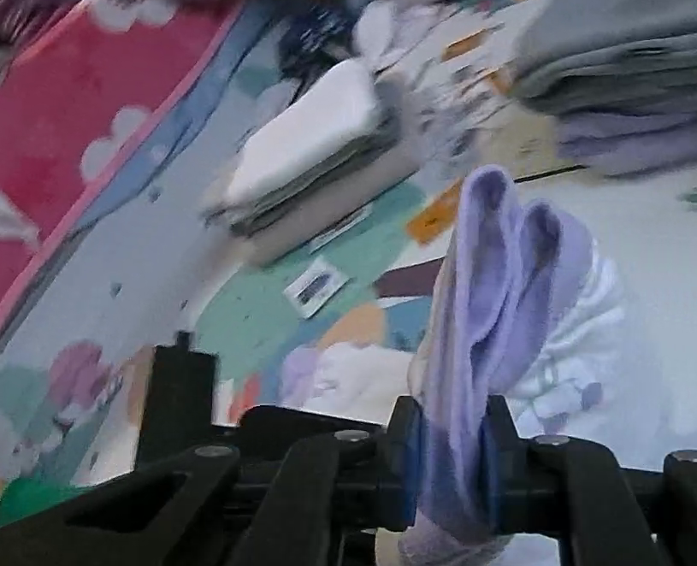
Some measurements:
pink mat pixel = (57, 113)
